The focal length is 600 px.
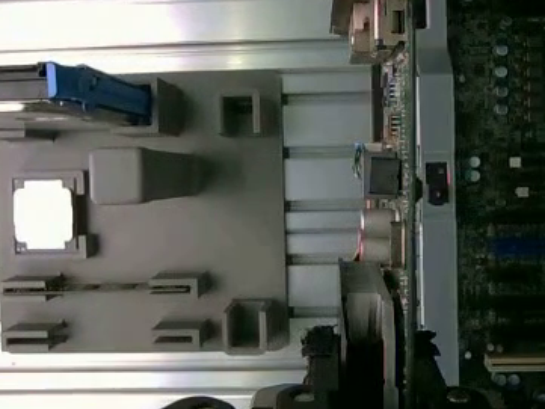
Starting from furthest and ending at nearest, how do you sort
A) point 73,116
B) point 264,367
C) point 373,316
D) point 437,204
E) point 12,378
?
point 12,378
point 264,367
point 73,116
point 437,204
point 373,316

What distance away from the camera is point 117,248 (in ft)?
1.52

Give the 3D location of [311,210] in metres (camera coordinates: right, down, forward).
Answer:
(0.030, 0.004, 0.445)

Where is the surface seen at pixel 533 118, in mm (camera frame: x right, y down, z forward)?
(180, -59, 392)

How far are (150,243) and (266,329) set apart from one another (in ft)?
0.37

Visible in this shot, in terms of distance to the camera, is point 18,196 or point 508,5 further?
point 18,196

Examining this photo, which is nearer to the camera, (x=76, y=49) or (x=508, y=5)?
(x=508, y=5)

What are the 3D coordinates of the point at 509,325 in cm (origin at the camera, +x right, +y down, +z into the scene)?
(16.8, 8.6, 41.0)

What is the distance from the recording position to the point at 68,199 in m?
0.45

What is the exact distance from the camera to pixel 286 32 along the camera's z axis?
0.44m

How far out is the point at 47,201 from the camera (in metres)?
0.45

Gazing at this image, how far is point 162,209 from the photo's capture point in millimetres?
455

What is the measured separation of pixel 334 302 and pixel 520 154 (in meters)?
0.17

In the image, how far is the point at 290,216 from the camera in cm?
44.7

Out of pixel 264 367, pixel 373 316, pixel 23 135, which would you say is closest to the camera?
pixel 373 316

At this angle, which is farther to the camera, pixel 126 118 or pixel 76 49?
pixel 76 49

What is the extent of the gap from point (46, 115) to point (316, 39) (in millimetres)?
197

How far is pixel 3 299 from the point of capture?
45.2 cm

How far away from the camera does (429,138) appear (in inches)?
10.41

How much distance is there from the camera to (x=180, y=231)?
1.492ft

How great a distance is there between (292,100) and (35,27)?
0.675 feet

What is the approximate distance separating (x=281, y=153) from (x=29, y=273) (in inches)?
8.33

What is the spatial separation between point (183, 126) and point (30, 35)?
140 millimetres
